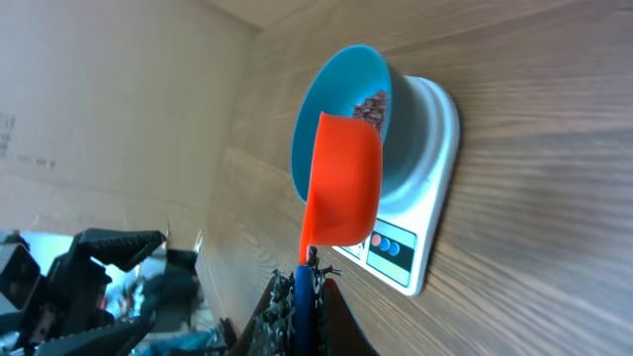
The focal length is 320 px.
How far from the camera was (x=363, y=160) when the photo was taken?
0.130 meters

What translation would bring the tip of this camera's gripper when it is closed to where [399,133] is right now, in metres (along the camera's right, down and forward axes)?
(0.070, -0.071, 0.169)

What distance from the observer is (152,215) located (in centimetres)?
100.5

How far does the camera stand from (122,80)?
0.876 metres

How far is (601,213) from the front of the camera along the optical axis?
21.1 cm

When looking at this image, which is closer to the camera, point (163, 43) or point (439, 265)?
point (439, 265)

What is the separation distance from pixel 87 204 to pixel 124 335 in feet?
2.686

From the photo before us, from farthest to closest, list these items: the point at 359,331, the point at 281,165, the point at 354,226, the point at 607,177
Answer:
the point at 281,165 > the point at 607,177 > the point at 354,226 > the point at 359,331

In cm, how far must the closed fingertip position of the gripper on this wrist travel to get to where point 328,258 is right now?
36.9

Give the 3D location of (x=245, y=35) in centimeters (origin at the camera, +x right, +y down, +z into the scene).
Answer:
(-21.5, -44.6, 100.9)

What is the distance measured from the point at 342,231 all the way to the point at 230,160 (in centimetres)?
88.6

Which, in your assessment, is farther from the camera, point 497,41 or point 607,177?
point 497,41

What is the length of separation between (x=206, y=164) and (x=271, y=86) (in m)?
0.387

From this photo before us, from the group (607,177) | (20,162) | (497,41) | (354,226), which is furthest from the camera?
(20,162)

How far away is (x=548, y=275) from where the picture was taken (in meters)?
0.229

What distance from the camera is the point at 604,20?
0.765 feet

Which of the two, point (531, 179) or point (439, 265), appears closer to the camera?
point (531, 179)

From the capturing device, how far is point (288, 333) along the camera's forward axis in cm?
6.3

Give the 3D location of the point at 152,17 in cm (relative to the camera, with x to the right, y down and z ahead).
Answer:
(-44.3, -43.8, 87.5)

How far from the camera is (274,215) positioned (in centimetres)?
63.5

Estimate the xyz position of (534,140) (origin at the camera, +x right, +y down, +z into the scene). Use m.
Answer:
(0.177, -0.029, 0.256)

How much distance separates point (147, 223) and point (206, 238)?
0.185 metres

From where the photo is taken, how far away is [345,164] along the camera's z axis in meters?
0.129

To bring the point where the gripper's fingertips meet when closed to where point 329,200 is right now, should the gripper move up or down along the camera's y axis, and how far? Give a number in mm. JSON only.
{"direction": "up", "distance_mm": 26}

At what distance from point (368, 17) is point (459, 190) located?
0.333m

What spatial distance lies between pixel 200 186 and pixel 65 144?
373mm

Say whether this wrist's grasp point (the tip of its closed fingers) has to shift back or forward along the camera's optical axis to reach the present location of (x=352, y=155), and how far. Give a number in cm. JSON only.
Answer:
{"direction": "forward", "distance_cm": 3.5}
